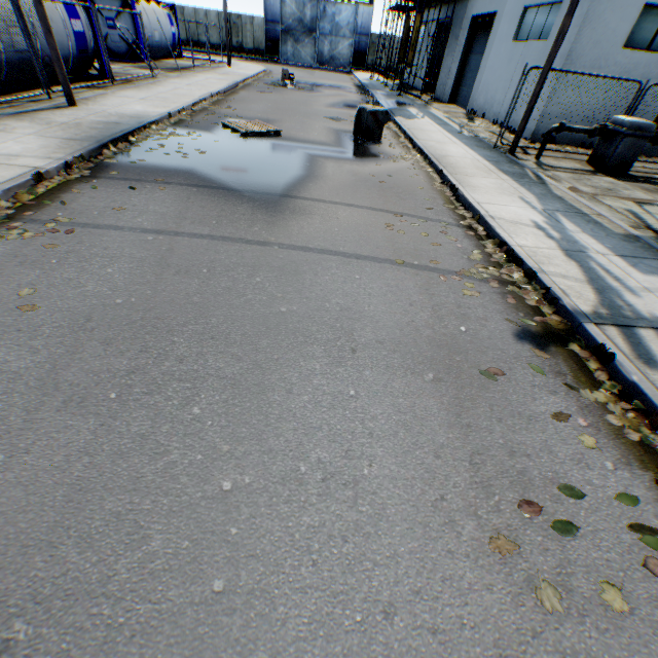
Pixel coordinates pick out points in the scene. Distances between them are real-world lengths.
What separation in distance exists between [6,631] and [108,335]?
211 centimetres

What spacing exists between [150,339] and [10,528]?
1605 mm

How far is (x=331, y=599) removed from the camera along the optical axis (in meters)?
1.78

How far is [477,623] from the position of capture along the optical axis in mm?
1772

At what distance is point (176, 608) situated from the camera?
66.7 inches

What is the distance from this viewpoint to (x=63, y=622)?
5.28 ft

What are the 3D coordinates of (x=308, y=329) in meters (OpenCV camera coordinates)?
(-0.21, 0.01, 3.43)

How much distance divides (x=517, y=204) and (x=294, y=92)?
17.1 m

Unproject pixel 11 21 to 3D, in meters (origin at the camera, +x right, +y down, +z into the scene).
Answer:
(-8.64, -8.39, 8.96)

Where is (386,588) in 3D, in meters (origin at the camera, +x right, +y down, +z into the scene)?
(0.32, 1.46, 1.85)

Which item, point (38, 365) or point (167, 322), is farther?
point (167, 322)

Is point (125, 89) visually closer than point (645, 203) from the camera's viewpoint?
No

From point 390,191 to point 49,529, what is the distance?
285 inches

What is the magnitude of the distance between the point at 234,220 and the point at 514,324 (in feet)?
13.9

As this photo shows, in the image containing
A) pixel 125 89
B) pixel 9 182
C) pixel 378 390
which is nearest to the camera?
pixel 378 390

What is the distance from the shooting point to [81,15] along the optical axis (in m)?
11.5

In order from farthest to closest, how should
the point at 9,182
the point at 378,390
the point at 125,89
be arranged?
the point at 125,89, the point at 9,182, the point at 378,390

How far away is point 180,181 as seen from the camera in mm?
6254

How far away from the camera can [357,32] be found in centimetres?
3612

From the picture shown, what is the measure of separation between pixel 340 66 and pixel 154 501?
47.9 metres

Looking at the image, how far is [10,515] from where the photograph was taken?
1.92 m

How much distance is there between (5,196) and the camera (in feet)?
15.7

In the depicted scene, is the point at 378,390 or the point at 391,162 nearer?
the point at 378,390
